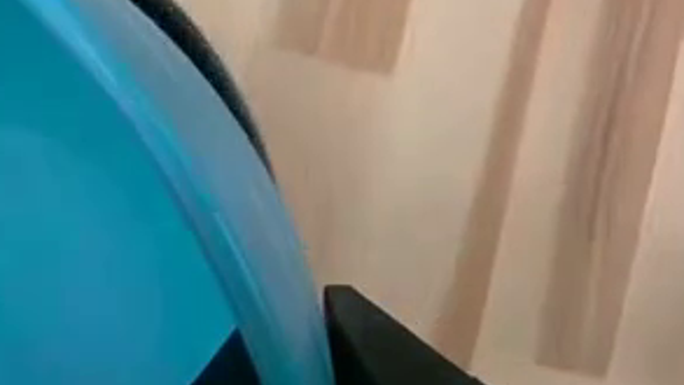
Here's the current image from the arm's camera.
Give me the range from the camera to pixel (x=661, y=124). Answer in inches.
9.8 inches
please estimate depth for pixel (x=612, y=113)
Answer in inches.
9.7 inches
How far is pixel (x=622, y=327) from me, looking through this camera (inches)?
9.6 inches
